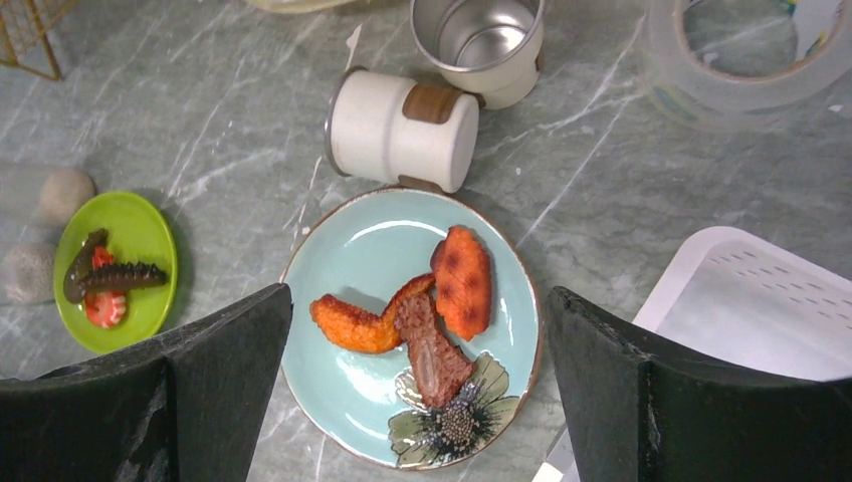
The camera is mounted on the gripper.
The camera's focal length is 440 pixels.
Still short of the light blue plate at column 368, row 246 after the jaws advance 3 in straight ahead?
yes
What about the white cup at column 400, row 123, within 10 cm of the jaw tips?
no
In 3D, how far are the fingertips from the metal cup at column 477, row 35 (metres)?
~0.242 m
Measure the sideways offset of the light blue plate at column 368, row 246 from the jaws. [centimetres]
4.5 cm left
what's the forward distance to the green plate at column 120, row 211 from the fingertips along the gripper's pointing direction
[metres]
~0.203 m
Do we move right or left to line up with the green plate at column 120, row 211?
left
